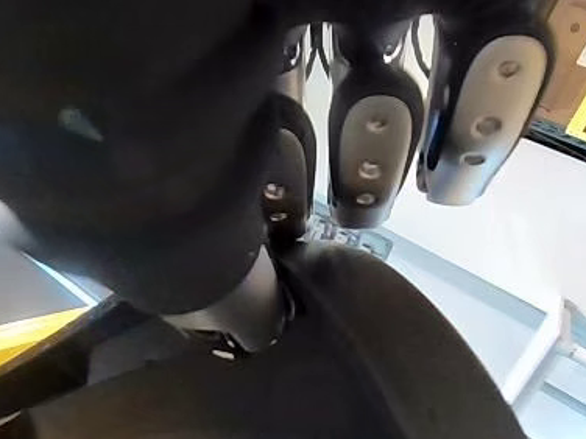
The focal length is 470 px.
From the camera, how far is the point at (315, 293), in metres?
0.105 m.
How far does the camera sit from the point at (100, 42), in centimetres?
5.3 cm.
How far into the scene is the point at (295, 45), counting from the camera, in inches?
3.1 in.
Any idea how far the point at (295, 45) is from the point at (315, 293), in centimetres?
5.2 cm.
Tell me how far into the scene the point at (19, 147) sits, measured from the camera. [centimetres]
6.0 cm.
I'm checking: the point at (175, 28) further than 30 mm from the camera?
Yep.
